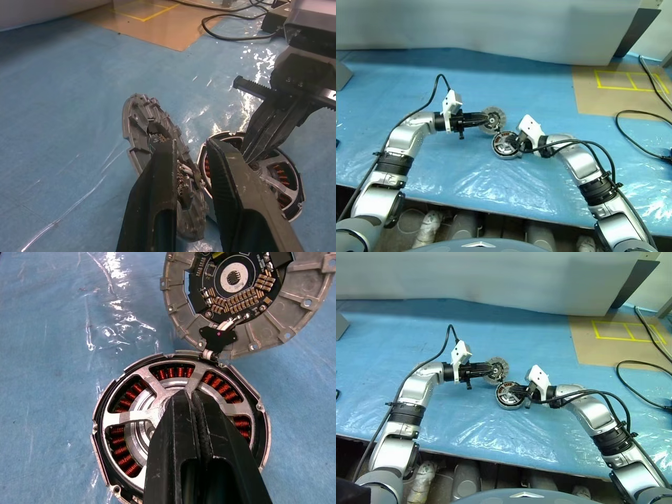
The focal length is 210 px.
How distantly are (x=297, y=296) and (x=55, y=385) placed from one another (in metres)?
0.17

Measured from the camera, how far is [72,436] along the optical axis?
0.14 metres

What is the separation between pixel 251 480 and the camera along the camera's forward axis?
0.181 ft

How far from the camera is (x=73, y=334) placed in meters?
0.20

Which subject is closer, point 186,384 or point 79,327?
point 186,384

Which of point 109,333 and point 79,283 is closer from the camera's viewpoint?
point 109,333

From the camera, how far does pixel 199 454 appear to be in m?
0.06

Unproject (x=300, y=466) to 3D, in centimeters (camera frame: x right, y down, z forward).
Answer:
(7.8, 5.1, 11.9)

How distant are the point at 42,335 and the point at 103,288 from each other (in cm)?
8.2

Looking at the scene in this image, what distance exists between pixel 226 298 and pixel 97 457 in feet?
0.37

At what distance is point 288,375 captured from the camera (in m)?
0.15

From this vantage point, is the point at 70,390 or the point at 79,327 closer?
the point at 70,390

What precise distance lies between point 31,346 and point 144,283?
0.431 feet

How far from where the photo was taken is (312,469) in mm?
117

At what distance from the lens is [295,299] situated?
0.323 ft

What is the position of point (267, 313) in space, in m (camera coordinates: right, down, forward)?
(0.054, -0.034, 0.109)

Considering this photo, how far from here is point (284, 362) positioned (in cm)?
16.0

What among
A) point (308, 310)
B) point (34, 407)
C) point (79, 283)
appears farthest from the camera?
point (79, 283)

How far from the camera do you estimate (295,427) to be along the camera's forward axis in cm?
13.2

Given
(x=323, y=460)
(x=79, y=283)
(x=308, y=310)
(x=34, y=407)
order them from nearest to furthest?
(x=308, y=310) < (x=323, y=460) < (x=34, y=407) < (x=79, y=283)

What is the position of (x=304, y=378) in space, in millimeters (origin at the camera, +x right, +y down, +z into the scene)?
(101, 0, 151)

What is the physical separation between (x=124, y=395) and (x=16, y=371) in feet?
0.40

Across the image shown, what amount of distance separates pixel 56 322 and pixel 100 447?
15.5 cm
